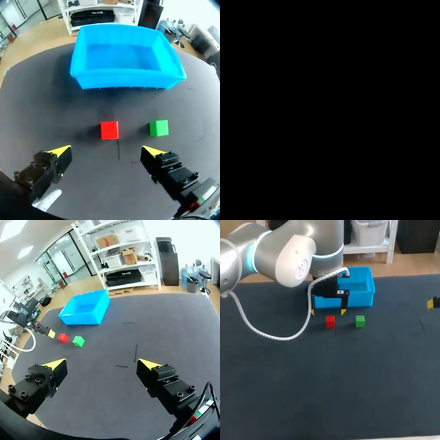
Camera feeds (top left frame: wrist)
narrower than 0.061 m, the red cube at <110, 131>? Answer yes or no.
yes
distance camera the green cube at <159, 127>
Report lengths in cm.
16.2 cm
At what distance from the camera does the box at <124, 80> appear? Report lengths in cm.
17.6 cm
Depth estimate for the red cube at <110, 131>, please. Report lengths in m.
0.164 m
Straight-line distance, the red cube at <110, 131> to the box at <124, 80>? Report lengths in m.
0.097 m
